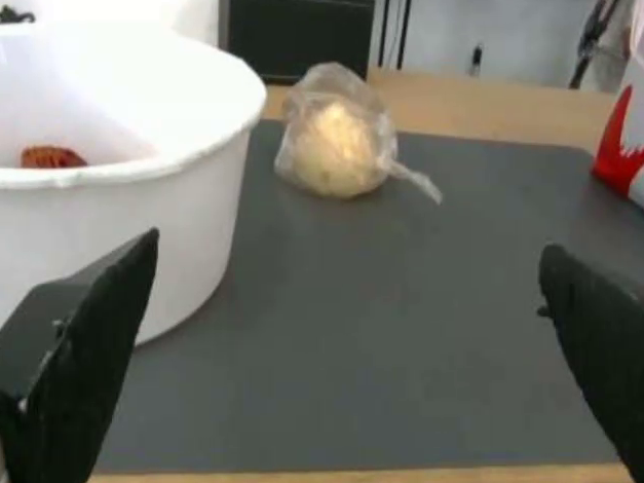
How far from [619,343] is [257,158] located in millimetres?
419

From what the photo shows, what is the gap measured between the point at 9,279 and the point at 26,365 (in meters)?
0.18

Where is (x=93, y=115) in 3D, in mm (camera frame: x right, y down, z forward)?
(-184, -76, 396)

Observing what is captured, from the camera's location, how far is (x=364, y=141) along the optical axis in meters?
0.44

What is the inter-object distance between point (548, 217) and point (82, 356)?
0.47 meters

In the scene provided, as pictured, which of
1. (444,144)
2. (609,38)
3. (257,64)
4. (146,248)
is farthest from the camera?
(609,38)

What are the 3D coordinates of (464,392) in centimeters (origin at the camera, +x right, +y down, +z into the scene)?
(8.4, 6.6, 29.2)

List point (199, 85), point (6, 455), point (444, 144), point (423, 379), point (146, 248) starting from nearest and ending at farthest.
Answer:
point (6, 455)
point (146, 248)
point (423, 379)
point (199, 85)
point (444, 144)

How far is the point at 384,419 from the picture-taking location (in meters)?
0.27

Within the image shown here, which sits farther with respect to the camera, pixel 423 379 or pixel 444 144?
pixel 444 144

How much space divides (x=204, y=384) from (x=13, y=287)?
0.331 ft

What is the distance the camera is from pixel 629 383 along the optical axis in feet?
0.32

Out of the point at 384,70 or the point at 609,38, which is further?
the point at 609,38

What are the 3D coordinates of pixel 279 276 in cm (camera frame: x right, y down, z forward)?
(-3.0, 1.9, 35.1)

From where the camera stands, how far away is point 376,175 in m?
0.45

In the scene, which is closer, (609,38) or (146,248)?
(146,248)

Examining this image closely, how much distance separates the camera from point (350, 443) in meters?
0.26

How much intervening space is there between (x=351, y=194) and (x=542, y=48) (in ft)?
10.92

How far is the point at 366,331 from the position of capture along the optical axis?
0.32m

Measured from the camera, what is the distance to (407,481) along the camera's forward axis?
9.65 inches

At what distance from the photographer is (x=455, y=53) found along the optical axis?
3.24 metres

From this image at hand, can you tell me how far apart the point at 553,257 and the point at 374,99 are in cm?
35.6

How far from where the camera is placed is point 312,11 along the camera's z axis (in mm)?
671
